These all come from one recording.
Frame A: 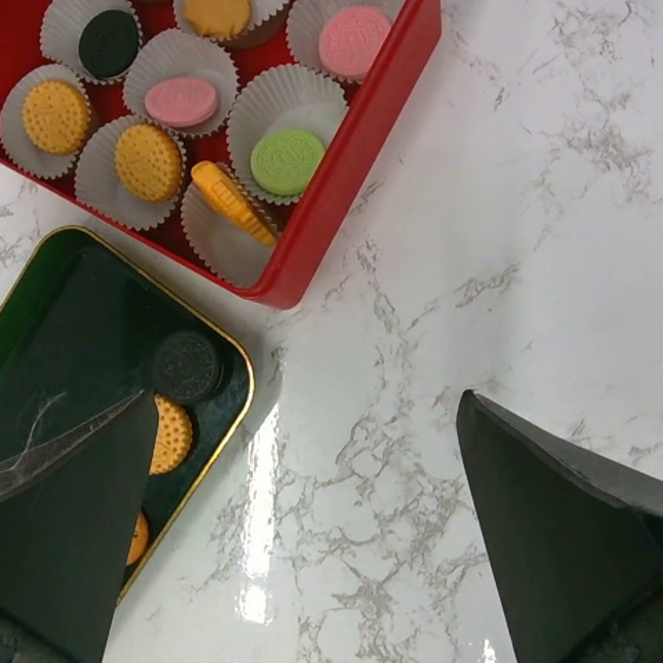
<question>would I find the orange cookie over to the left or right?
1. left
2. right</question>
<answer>1</answer>
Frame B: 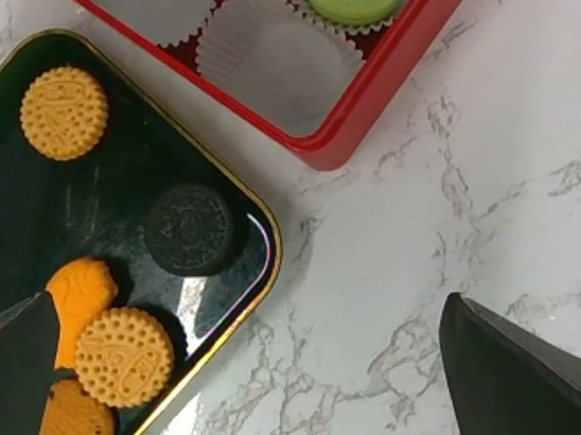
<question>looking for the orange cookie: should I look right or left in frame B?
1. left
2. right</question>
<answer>1</answer>
